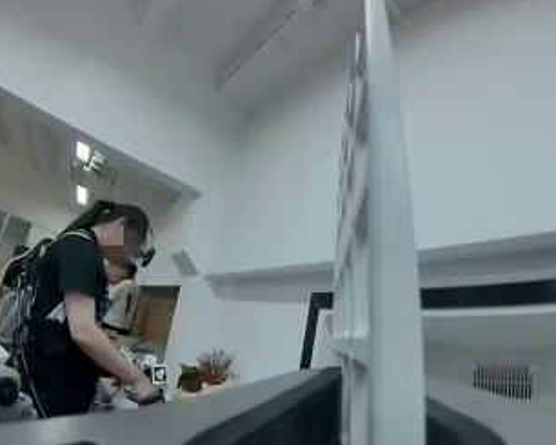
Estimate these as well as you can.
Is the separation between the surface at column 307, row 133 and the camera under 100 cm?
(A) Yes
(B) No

(B)

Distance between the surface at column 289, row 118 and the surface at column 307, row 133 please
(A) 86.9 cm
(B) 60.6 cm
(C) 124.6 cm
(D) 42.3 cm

(D)

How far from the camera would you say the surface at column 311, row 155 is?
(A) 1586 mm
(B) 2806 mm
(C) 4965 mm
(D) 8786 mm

(A)

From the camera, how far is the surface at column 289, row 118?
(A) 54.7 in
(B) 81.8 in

(B)

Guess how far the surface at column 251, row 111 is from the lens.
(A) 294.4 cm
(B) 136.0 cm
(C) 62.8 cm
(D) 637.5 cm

(A)

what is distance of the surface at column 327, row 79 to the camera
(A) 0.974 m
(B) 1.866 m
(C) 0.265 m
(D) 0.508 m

(B)

